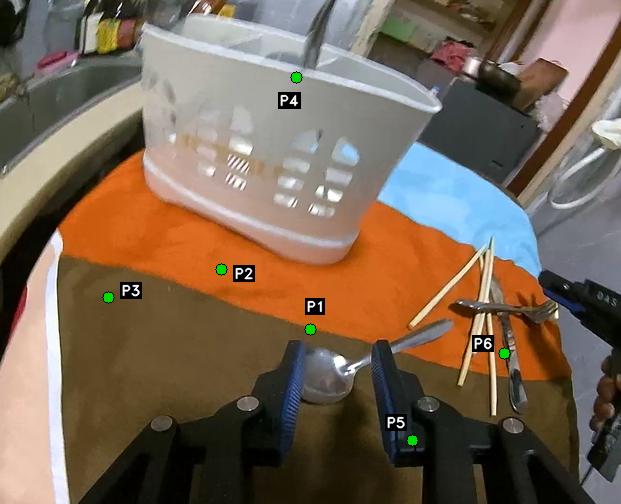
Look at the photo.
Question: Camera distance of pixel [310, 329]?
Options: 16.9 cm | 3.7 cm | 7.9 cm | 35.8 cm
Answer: 16.9 cm

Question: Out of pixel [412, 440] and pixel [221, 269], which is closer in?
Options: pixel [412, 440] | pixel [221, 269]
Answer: pixel [412, 440]

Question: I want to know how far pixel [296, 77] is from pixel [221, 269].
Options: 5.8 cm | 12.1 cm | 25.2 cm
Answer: 12.1 cm

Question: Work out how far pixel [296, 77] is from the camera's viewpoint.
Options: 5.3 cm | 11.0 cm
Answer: 11.0 cm

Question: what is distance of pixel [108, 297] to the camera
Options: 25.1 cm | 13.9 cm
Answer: 13.9 cm

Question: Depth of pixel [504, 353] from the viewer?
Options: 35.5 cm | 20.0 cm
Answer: 20.0 cm

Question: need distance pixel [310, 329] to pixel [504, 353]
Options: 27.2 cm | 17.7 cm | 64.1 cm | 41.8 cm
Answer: 17.7 cm

